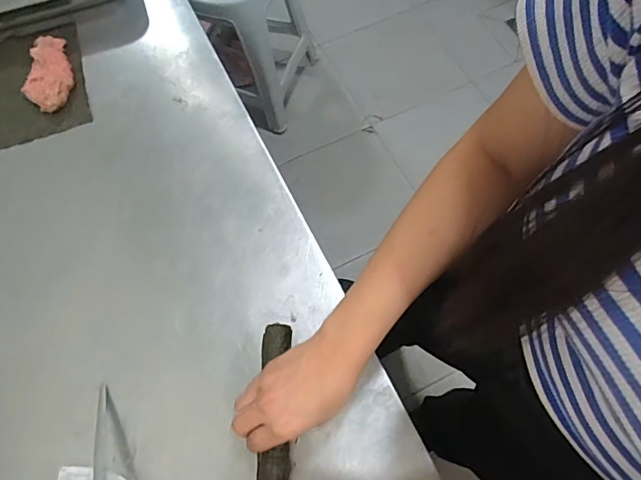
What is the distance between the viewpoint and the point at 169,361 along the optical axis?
497 millimetres

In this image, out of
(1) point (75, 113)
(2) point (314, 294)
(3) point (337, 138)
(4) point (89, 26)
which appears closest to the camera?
(2) point (314, 294)

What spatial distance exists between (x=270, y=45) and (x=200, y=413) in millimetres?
1370

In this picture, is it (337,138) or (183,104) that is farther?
(337,138)

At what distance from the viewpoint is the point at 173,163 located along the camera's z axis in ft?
1.90

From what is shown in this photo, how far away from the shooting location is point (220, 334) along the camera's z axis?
505 millimetres

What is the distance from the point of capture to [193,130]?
597mm

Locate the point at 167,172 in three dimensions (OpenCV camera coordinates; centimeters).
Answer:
(-19.0, -8.6, 57.1)

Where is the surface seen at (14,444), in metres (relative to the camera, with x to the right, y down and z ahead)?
(-0.299, 0.199, 0.462)

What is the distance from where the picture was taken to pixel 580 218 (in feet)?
0.60

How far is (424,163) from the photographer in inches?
58.38

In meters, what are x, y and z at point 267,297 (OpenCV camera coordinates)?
(-0.058, 0.062, 0.513)

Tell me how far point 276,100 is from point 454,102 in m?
0.57

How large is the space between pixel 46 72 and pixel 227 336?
1.394ft

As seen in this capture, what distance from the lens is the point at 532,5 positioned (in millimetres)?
260

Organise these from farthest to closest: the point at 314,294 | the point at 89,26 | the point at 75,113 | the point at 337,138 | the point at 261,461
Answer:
the point at 337,138
the point at 89,26
the point at 75,113
the point at 314,294
the point at 261,461

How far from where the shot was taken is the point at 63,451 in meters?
0.46

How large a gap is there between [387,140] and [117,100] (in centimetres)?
102.4

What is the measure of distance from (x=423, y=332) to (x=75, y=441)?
0.43m

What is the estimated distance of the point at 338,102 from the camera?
1528mm

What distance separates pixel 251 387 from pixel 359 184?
1.11 m

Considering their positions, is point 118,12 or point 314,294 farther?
point 118,12

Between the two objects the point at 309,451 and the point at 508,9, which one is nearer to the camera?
the point at 309,451
